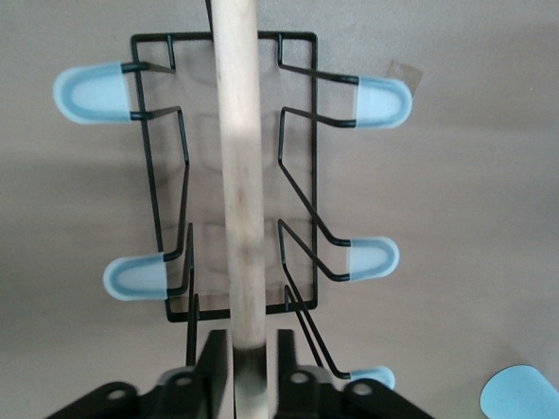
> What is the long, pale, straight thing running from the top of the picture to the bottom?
A wooden rod
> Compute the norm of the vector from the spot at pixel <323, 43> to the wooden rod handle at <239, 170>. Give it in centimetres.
20.2 cm
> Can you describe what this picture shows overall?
A black wire rack with light blue tips on its bent arms is seen against a plain grey surface. A pale wooden rod runs down the middle of the view, between the dark gripper jaws at the bottom. Part of another light blue rounded object shows in the lower right corner.
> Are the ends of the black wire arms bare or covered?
They are covered with light blue rounded tips.
